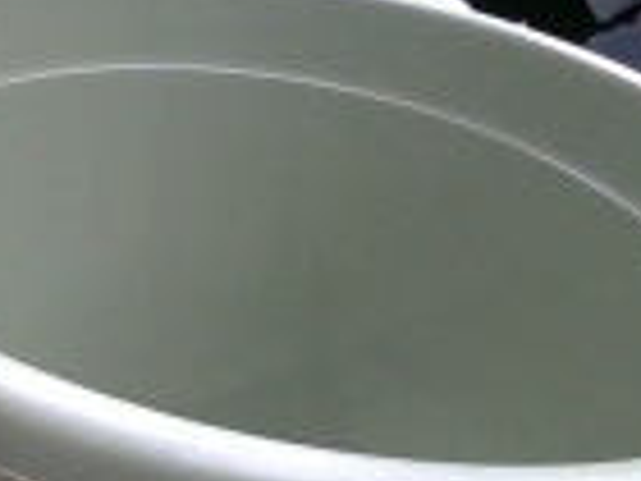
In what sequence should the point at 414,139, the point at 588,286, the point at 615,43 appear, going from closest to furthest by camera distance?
the point at 588,286, the point at 414,139, the point at 615,43

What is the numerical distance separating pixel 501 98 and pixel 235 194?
0.08 meters

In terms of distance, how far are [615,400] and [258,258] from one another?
0.11 meters

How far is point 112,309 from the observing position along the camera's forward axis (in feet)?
0.93

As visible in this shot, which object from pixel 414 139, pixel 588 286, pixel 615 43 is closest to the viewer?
pixel 588 286

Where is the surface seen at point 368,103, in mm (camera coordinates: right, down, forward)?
(14, -41, 294)

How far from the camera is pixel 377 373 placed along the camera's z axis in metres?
0.30

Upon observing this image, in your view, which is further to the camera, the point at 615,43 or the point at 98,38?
the point at 615,43

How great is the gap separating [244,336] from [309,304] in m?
0.02

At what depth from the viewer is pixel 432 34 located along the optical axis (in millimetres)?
288

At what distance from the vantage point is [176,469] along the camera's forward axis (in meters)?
0.11

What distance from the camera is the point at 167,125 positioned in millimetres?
284

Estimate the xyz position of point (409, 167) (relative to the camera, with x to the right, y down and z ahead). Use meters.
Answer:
(0.026, -0.022, 0.293)

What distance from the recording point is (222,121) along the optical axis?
289 millimetres

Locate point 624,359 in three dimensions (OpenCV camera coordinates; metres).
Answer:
(0.074, 0.029, 0.245)

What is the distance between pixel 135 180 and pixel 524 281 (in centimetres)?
11.2

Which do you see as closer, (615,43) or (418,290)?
(418,290)

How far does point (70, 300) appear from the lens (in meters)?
0.28

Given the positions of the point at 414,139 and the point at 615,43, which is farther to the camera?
the point at 615,43

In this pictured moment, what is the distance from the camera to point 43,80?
0.853 feet

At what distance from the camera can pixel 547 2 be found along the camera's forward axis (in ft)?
5.04
